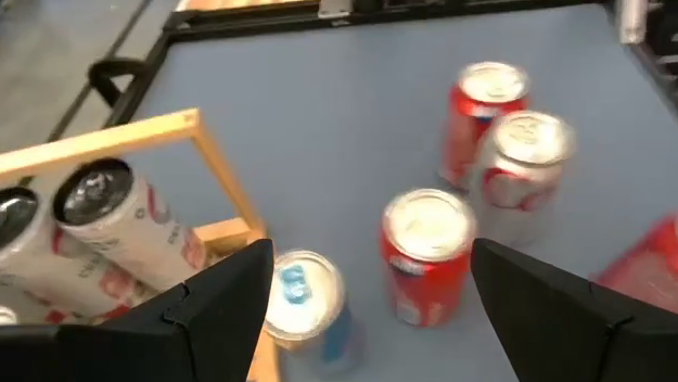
Which one is more distant from the lens: the surface at x=555, y=110 or the surface at x=465, y=287?
Options: the surface at x=465, y=287 | the surface at x=555, y=110
the surface at x=555, y=110
Which one is more distant from the lens: the surface at x=520, y=244 or the surface at x=21, y=195?
Options: the surface at x=520, y=244 | the surface at x=21, y=195
the surface at x=520, y=244
Which one is more distant from the lens: the surface at x=237, y=349 or the surface at x=645, y=257?
Options: the surface at x=237, y=349 | the surface at x=645, y=257
the surface at x=645, y=257
